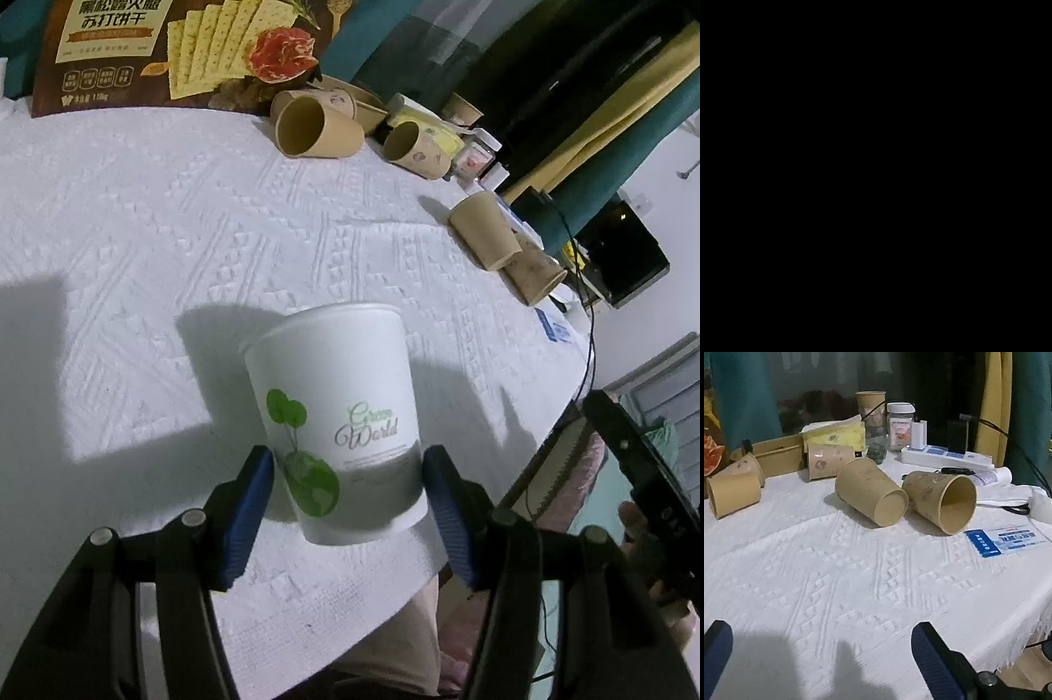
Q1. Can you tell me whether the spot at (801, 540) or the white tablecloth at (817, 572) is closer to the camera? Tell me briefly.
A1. The white tablecloth at (817, 572), by the look of it.

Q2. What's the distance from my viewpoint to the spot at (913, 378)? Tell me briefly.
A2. Roughly 108.6 centimeters.

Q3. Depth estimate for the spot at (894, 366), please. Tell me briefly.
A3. I'd say 114.5 centimeters.

